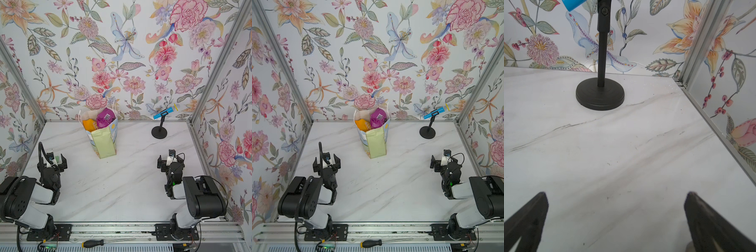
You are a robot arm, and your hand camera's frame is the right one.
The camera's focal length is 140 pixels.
Would the gripper still be short of the mic stand at 599,95 after advancing 30 centimeters in the direction it points? Yes or no?
No
how far left or right do the fingers have to go to be in line with the mic stand at 599,95
(Unit: cm) Roughly is fine.
Left by 3 centimeters
